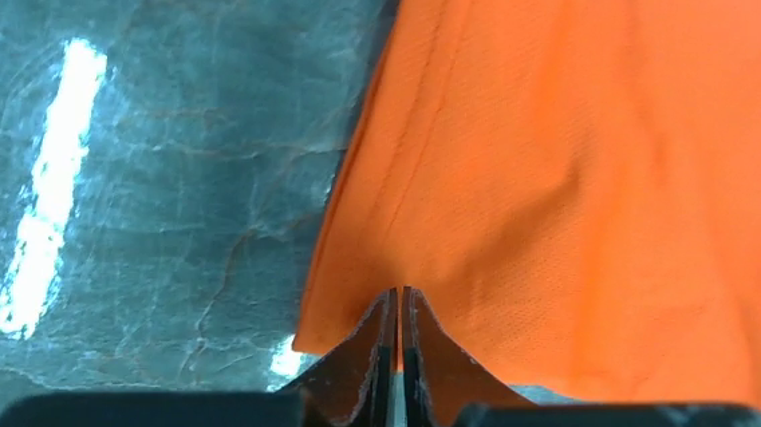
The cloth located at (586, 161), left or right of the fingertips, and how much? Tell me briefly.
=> That's 5.9 cm to the right.
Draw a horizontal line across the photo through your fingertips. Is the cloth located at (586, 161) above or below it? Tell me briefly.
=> The cloth located at (586, 161) appears above the fingertips in the photo.
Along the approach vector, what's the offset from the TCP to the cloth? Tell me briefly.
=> Something like 4.2 cm.
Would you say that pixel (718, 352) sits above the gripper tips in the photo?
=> No.
